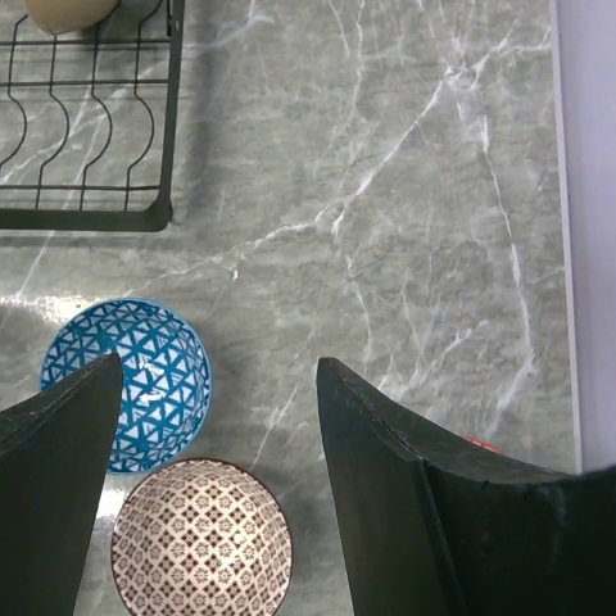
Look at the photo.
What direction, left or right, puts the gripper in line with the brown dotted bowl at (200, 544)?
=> Left.
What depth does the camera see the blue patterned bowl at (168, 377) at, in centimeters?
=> Approx. 38.3 centimetres.
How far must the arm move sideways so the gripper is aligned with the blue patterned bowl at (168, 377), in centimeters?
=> Left by 4.5 centimetres.
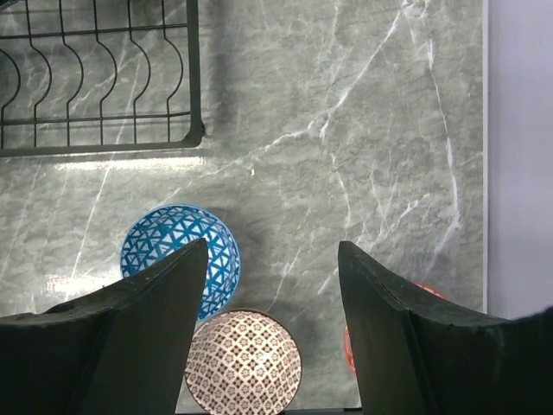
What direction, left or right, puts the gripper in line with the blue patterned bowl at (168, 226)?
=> Left.
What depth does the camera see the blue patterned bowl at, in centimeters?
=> Approx. 36.3 centimetres.
